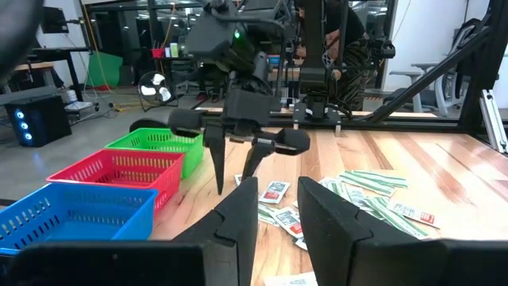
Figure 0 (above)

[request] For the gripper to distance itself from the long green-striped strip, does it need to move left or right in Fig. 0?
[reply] left
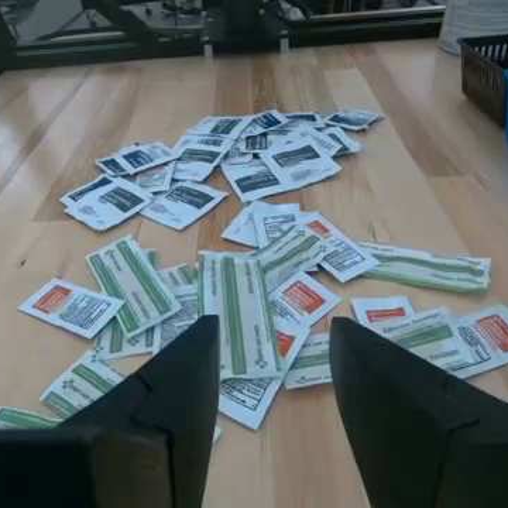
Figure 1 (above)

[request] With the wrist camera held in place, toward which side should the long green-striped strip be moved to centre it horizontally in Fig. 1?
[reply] right
